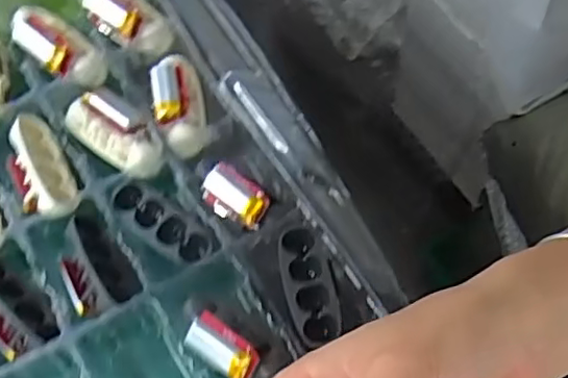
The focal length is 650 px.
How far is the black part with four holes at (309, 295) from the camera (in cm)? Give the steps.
Endpoints: (294, 227), (322, 345)
Real size ≈ 6.0 cm
Size in pixels = √((322 - 294)² + (345 - 227)²) = 121 px
Depth = focal length × real size / size in pixels = 650 × 6.0 / 121 = 32.2 cm
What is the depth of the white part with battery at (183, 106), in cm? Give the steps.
Endpoints: (170, 54), (188, 159)
Real size ≈ 6.0 cm
Size in pixels = √((188 - 170)² + (159 - 54)²) = 107 px
Depth = focal length × real size / size in pixels = 650 × 6.0 / 107 = 36.4 cm
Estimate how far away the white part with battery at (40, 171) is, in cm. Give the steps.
Endpoints: (20, 113), (57, 217)
Real size ≈ 6.0 cm
Size in pixels = √((57 - 20)² + (217 - 113)²) = 110 px
Depth = focal length × real size / size in pixels = 650 × 6.0 / 110 = 35.5 cm
